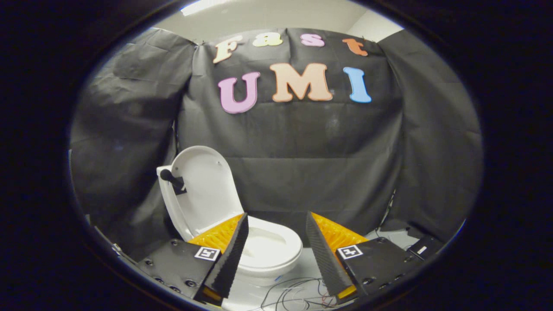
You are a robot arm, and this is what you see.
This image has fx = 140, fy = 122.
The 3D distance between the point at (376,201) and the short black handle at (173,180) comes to 107.9 cm.
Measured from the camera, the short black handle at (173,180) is 39.3 cm away.
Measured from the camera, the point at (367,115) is 66.5 cm away.
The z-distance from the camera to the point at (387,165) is 68.5 cm.
